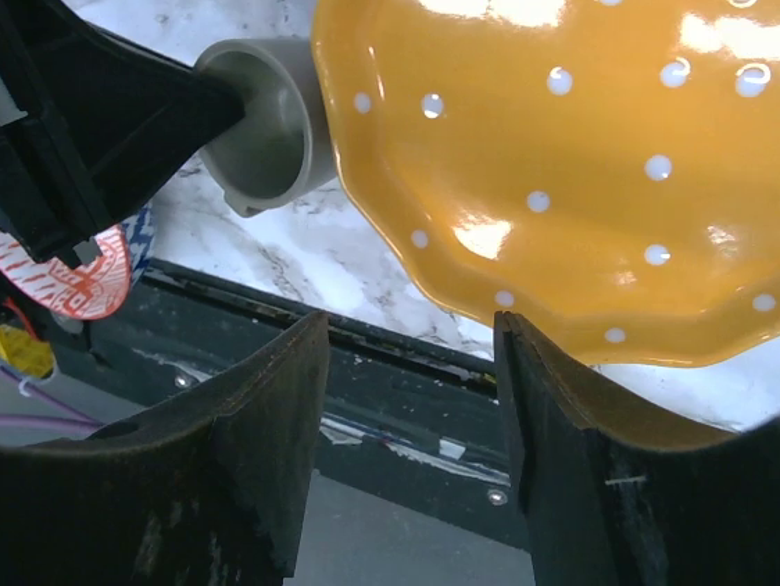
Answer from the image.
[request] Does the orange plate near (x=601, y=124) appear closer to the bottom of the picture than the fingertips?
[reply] no
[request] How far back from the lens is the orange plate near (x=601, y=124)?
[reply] 0.176 m
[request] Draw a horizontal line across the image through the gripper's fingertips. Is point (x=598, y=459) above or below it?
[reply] below
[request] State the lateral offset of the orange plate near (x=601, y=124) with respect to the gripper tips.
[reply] right: 0.060 m
